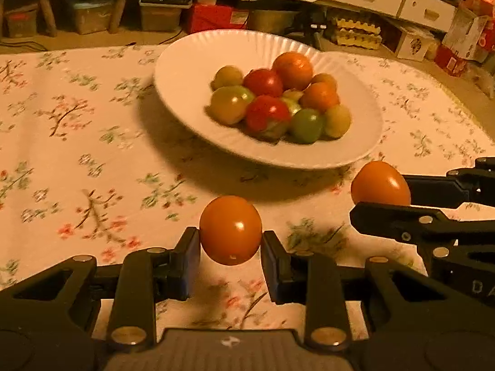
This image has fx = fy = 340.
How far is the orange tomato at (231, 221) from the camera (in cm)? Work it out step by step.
Actual size ≈ 3.2 cm
Endpoints: (231, 195), (231, 266)
Size in pixels = 266 - 195 = 71 px
Depth = focal length × actual size / size in pixels = 340 × 3.2 / 71 = 15.3 cm
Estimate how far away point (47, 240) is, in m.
0.187
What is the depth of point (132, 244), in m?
0.201
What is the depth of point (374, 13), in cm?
139.3
